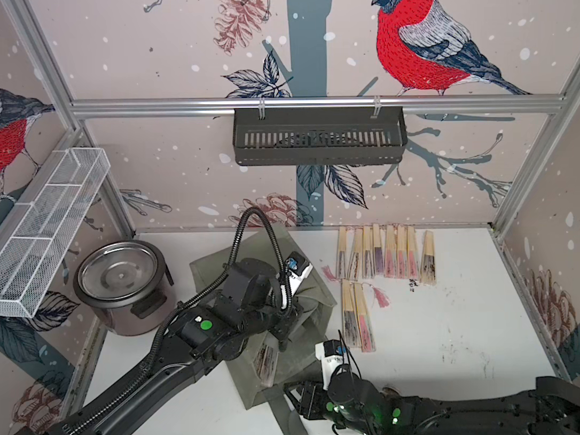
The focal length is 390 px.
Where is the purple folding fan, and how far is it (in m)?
(377, 242), 1.188 m
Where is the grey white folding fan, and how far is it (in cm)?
(429, 257), 114.8 cm
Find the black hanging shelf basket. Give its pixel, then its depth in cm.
(261, 136), 95.6 cm
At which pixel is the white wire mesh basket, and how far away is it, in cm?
(15, 281), 71.5 cm
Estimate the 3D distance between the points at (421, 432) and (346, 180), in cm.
76.4
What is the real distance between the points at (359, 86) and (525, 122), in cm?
43.8
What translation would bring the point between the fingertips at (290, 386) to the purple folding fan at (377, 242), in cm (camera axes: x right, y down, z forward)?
26.2, -31.6, 38.8
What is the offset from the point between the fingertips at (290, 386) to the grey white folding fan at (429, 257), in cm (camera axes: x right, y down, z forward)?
40.6, -26.8, 34.8
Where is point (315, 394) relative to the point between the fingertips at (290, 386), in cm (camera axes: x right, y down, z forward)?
4.6, -1.7, -9.8
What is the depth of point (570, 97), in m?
0.912
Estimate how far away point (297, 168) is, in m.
1.126
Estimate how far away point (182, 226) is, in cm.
126.6
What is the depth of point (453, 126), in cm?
101.8
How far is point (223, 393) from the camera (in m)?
0.904
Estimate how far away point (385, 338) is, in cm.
99.6
